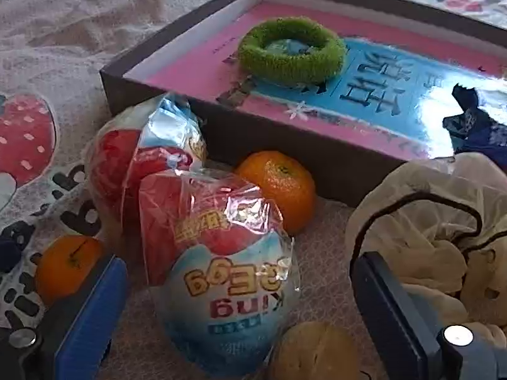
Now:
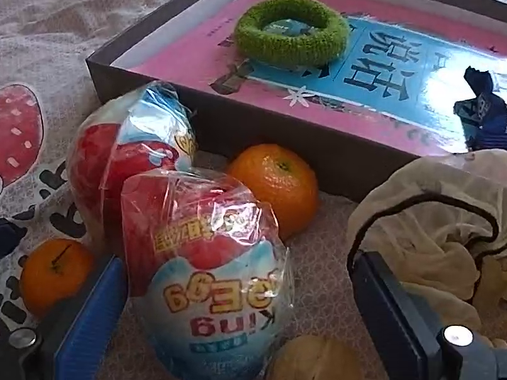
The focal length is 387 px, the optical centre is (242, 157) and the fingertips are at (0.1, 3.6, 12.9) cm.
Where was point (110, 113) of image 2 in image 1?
[129, 120]
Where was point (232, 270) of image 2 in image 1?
[246, 256]
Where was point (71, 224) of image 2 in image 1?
[83, 223]
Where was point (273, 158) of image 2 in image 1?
[274, 163]
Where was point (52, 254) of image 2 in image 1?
[69, 249]
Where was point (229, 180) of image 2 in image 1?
[237, 180]
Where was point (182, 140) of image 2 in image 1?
[195, 146]
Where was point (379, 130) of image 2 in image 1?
[373, 142]
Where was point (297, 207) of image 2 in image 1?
[296, 206]
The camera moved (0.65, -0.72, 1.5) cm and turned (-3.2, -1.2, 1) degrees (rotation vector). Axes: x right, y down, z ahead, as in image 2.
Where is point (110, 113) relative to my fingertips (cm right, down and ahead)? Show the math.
Match in image 1: (129, 120)
Lens distortion: too large to triangulate
Depth ≈ 14.6 cm
Right of the camera ≈ -5.2 cm
Down from the camera ≈ -1.7 cm
From the fingertips = (right, down, depth) − fingertips = (-5.2, -1.7, 14.6) − (0.1, 3.6, 12.9) = (-5.3, -5.3, 1.7) cm
Would closing now pinch that exact spot? no
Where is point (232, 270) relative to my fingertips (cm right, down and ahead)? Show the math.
Match in image 1: (246, 256)
Lens distortion: small
With the camera's turn undone = (246, 256) rotated by (3.2, 1.2, -1) degrees = (256, 233)
Disparity in y = 233 − 270 = -37 px
Pixels from centre = 233 − 157 = 76 px
Depth = (focal length × move down − pixels from centre × move ahead) ÷ disparity = (387 × (-0.72) − 76 × 1.5) ÷ (-37) = (-278.64 − 114) ÷ (-37) = -392.64 ÷ (-37) = 10.6 cm
Right of the camera = (x − centre x) × depth ÷ focal length = (232 − 242) × 10.6 ÷ 387 = -0.3 cm
Down from the camera = (y − centre y) × depth ÷ focal length = (270 − 157) × 10.6 ÷ 387 = 3.1 cm
From the fingertips = (right, down, depth) − fingertips = (-0.3, 3.1, 10.6) − (0.1, 3.6, 12.9) = (-0.4, -0.5, -2.3) cm
Would closing now pinch that exact spot? maybe
